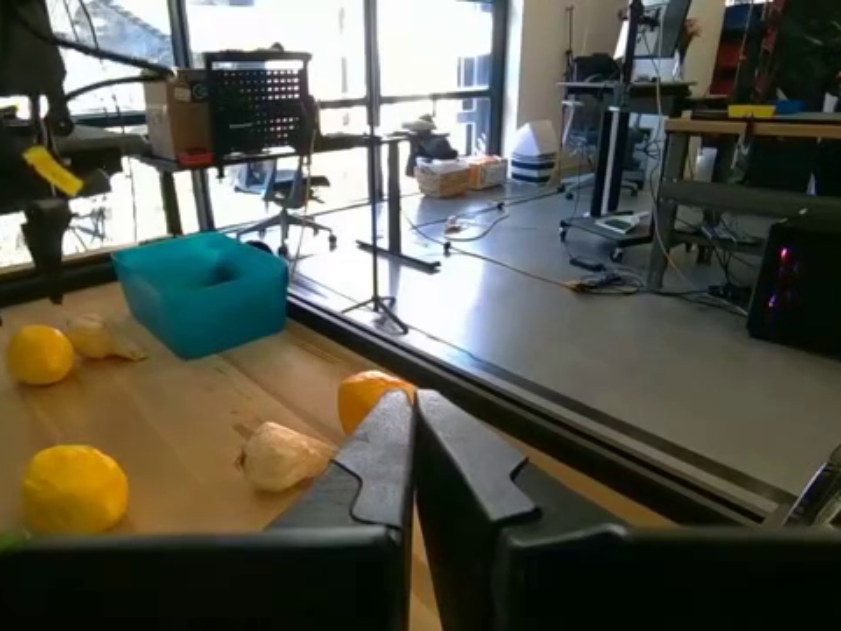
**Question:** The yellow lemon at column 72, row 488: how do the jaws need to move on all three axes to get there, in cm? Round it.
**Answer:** 17 cm to the left, then 13 cm down, then 15 cm forward

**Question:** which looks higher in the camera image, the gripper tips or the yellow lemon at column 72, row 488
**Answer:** the gripper tips

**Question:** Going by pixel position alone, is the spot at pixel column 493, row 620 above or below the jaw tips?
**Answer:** below

